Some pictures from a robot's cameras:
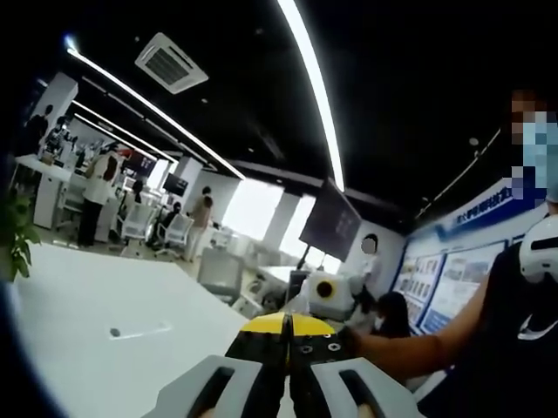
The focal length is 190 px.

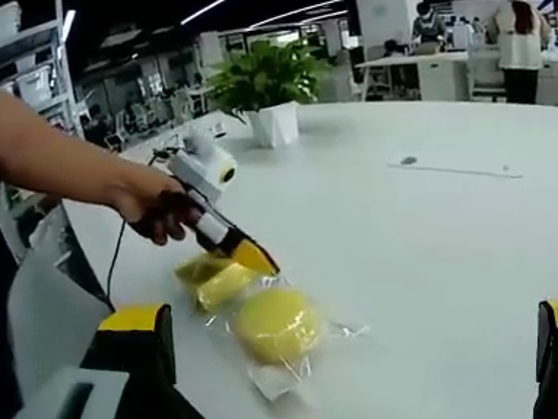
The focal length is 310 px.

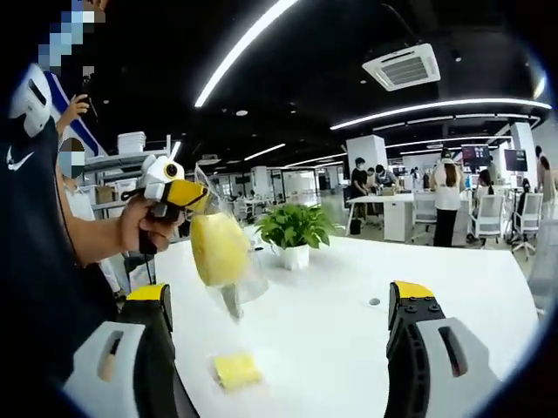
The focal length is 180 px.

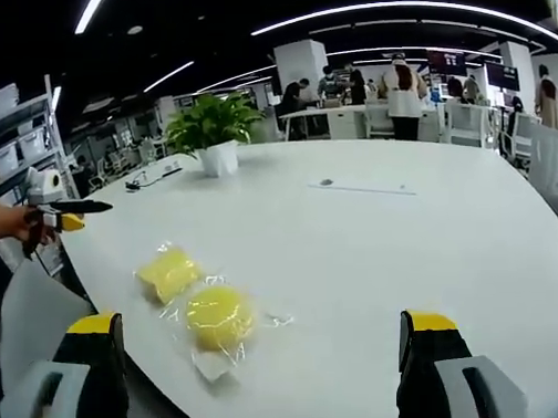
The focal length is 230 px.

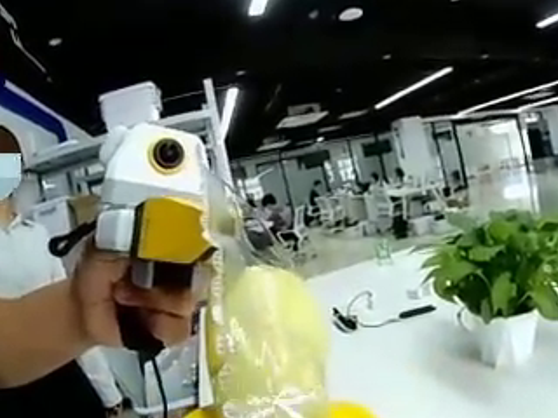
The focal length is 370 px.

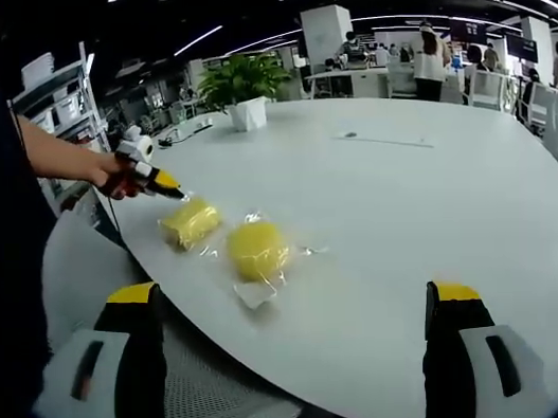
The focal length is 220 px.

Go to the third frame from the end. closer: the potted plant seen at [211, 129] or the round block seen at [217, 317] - the round block
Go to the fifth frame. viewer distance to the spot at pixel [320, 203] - 19.3 feet
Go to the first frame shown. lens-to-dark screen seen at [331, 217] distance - 3.3 feet
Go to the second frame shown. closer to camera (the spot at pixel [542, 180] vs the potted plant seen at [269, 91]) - the spot at pixel [542, 180]
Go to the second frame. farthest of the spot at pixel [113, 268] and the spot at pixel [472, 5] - the spot at pixel [472, 5]
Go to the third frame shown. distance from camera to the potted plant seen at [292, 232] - 2.4 feet
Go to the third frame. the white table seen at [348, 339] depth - 1.2 feet
